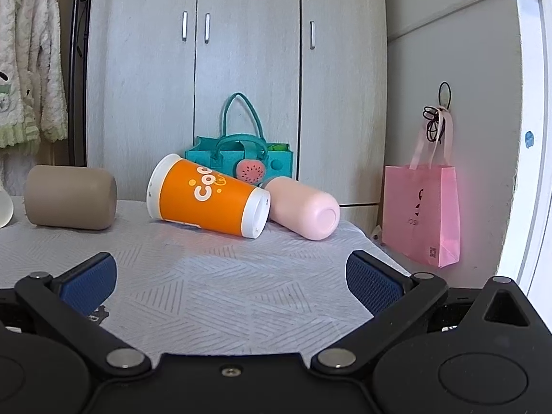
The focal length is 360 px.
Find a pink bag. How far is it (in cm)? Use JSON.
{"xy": [421, 207], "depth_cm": 89.0}
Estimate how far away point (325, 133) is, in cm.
119.4
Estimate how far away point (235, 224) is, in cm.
40.1
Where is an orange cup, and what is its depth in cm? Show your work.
Position in the image: (189, 194)
Edge pixels: (149, 183), (269, 207)
Apparent size = √((269 - 149)² + (207 - 183)²) = 122 px
Real size ≈ 14.7 cm
Depth = focal length × real size / apparent size = 360 × 14.7 / 122 = 43.4 cm
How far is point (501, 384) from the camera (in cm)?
3.8
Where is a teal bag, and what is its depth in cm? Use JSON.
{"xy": [221, 154], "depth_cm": 94.4}
